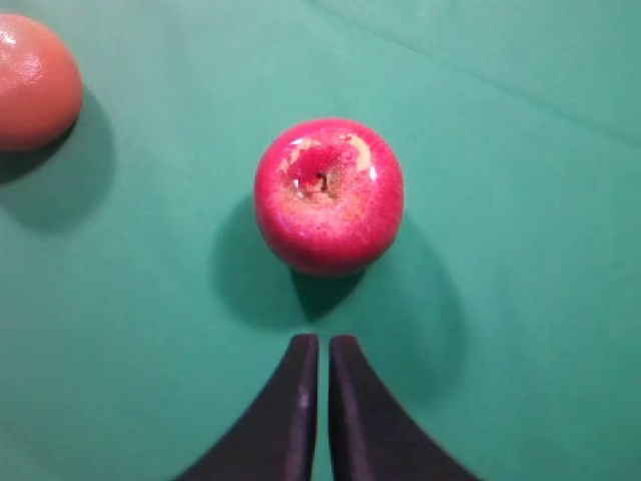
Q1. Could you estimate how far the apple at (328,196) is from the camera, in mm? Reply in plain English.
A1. In camera coordinates, the apple at (328,196) has a depth of 229mm.

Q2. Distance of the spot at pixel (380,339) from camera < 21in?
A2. Yes

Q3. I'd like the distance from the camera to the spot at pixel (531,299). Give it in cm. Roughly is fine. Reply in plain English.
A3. The z-distance from the camera to the spot at pixel (531,299) is 28cm.

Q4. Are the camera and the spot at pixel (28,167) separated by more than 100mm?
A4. Yes

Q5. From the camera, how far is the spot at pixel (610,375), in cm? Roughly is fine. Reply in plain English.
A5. From where the picture was taken, the spot at pixel (610,375) is about 27cm away.

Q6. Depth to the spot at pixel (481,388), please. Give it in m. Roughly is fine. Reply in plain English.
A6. The estimated depth of the spot at pixel (481,388) from the camera is 0.27m.

